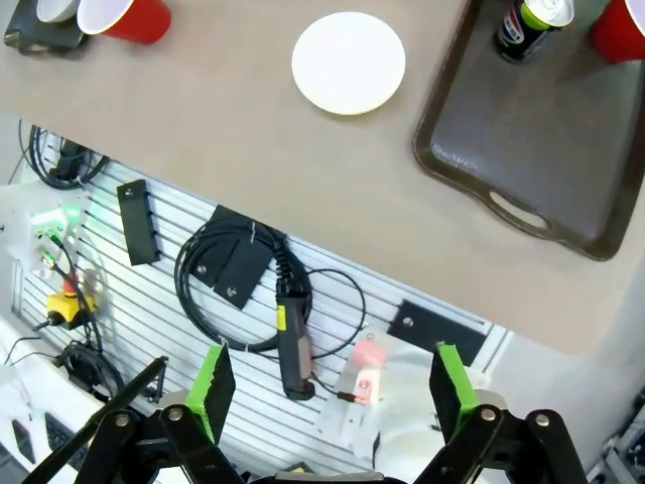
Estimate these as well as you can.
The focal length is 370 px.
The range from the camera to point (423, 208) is 378 millimeters.
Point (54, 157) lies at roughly 471 millimeters from the camera.
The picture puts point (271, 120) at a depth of 380 millimeters.
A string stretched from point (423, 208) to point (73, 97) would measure 500 millimeters.
